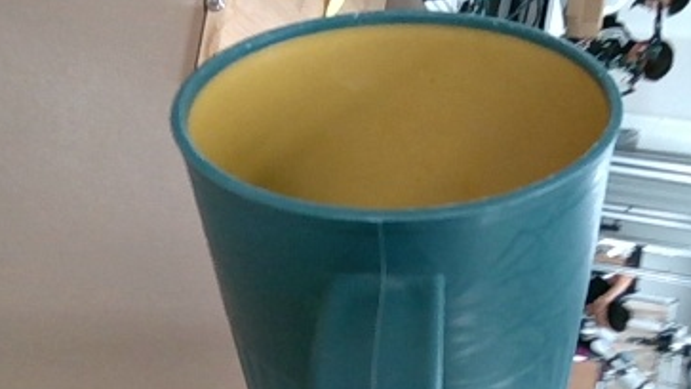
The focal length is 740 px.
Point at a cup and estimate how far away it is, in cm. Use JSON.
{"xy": [396, 168], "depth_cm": 17.0}
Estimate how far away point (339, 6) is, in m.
0.737
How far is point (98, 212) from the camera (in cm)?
47.8
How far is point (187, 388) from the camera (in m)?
0.622
